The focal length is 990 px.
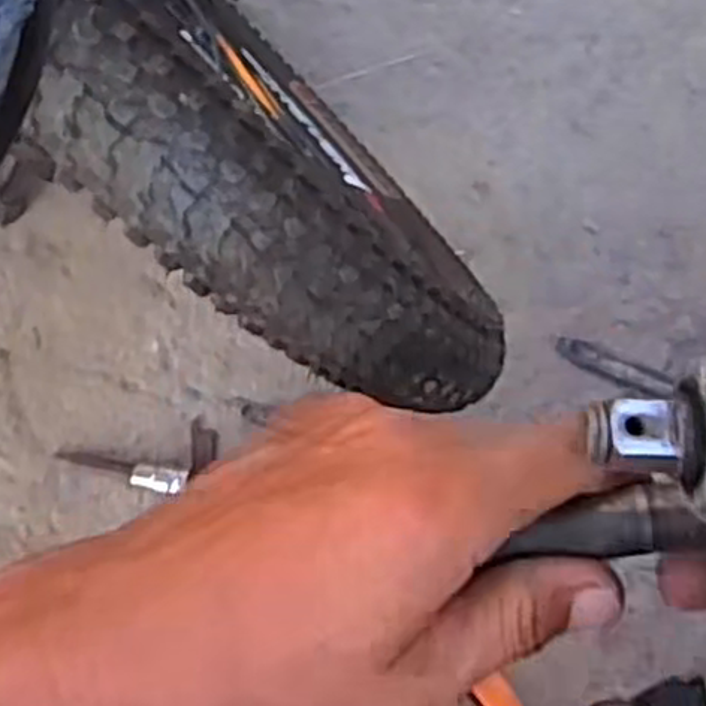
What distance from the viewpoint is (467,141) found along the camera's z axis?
719mm

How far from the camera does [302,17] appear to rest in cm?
70.8

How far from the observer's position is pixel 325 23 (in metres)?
0.71

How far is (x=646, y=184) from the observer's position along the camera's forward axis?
28.42 inches

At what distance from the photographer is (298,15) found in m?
0.71

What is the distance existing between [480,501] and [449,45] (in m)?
0.54

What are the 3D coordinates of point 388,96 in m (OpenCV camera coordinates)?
(0.026, -0.192, 0.715)

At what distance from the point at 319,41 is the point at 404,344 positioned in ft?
1.47

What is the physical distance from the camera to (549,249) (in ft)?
2.38

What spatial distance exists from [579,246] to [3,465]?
43.8 centimetres

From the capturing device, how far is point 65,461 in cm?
72.9

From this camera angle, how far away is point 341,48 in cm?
71.0

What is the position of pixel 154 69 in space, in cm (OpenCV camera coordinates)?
(-5.1, -7.4, 24.9)

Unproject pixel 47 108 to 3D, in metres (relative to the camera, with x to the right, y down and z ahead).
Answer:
(-0.077, -0.062, 0.245)

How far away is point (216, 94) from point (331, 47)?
0.47m

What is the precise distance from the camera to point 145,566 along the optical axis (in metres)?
0.26
